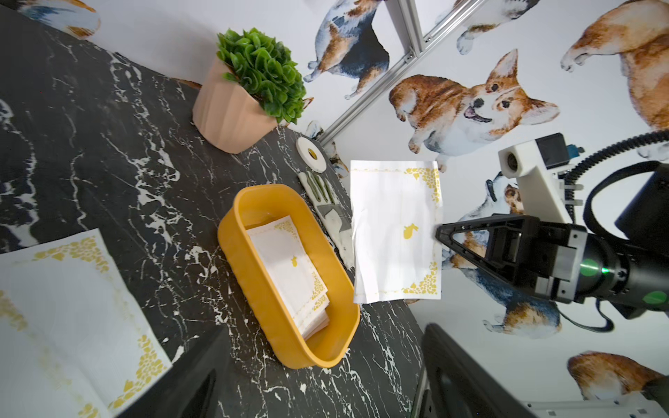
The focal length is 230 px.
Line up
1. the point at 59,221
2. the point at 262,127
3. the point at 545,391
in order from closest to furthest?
the point at 59,221, the point at 262,127, the point at 545,391

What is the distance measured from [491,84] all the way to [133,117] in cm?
81.3

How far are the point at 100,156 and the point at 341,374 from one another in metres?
0.419

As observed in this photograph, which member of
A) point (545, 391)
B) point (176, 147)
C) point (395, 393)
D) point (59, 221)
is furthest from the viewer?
point (545, 391)

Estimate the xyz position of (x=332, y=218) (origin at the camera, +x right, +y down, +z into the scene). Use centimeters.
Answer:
(1.2, 3.3, 58.6)

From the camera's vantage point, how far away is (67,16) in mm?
310

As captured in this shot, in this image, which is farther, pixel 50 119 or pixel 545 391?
pixel 545 391

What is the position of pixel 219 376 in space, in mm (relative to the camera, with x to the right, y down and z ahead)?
(-40, 59, 86)

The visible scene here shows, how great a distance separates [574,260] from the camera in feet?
0.621

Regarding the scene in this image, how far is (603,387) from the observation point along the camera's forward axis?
0.529 m

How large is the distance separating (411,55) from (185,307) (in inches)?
32.00

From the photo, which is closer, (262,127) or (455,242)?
(455,242)

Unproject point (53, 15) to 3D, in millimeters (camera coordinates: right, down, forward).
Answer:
(-355, -230, 302)

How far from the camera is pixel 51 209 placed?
20.5 centimetres

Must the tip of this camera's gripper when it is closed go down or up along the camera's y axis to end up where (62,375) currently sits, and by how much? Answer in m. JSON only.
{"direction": "down", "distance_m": 0.057}

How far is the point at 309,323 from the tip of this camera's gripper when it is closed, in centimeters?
27.0

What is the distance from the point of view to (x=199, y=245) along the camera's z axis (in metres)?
0.295

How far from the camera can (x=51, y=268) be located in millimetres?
183

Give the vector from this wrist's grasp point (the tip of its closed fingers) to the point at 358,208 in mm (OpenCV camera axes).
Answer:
(31, -46, 141)

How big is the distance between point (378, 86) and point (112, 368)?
83.5 cm

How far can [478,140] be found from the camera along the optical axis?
0.657 metres

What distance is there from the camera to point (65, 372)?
6.19 inches

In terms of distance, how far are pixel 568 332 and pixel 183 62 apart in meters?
1.006

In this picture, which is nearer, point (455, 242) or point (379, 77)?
point (455, 242)

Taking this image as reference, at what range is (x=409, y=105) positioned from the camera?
2.460 feet

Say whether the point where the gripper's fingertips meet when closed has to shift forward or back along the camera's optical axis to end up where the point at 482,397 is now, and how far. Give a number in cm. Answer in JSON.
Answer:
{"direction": "back", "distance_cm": 3.3}

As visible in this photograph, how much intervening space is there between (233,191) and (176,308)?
0.191 metres
